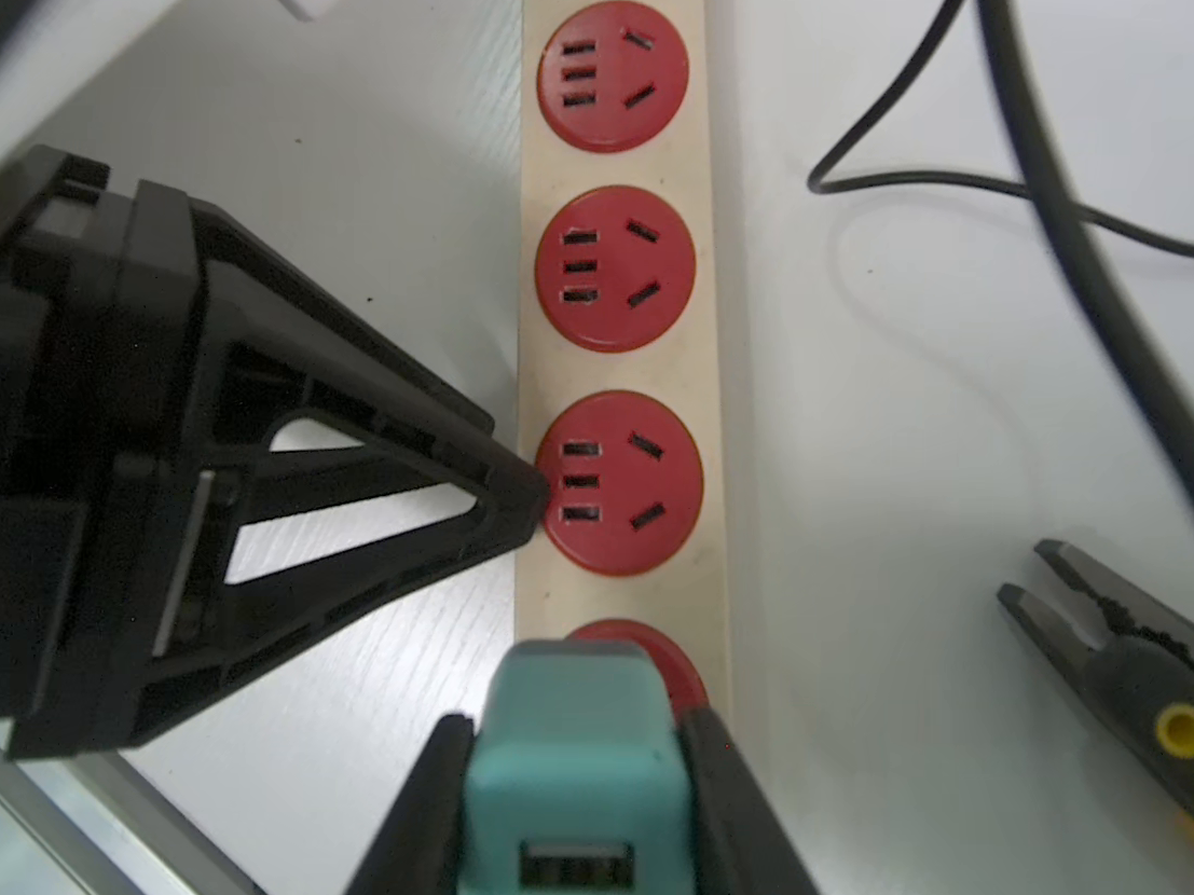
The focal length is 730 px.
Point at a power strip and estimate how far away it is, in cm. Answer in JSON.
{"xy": [609, 369], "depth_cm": 16.7}
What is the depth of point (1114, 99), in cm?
18.5
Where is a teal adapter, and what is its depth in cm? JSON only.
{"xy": [570, 789], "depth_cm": 7.1}
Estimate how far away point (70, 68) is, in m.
0.089
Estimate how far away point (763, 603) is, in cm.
17.8
